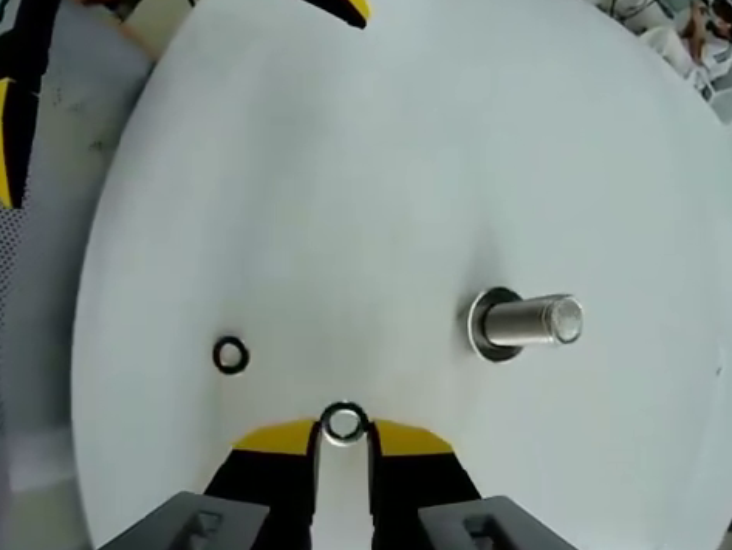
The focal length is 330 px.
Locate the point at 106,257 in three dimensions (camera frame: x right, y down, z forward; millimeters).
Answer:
(-148, -10, 145)

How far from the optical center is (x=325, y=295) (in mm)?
157

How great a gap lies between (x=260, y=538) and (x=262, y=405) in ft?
0.342

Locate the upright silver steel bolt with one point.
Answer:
(530,319)

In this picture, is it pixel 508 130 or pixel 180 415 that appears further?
pixel 508 130

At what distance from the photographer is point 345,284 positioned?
15.8 cm

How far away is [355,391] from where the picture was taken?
0.495 ft

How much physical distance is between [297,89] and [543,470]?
278 millimetres

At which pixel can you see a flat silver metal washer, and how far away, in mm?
(344, 420), 125 mm

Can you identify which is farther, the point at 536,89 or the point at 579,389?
the point at 536,89

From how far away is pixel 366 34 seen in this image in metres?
0.188

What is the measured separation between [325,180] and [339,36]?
0.119m

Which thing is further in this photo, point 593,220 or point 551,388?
point 593,220

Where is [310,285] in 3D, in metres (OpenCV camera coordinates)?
(-0.027, 0.005, 0.156)

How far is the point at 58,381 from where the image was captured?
0.435 feet

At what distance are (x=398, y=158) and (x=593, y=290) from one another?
0.150m

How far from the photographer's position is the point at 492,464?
15.2 cm

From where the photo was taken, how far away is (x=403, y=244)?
0.165m

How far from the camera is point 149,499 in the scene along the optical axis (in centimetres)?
12.5
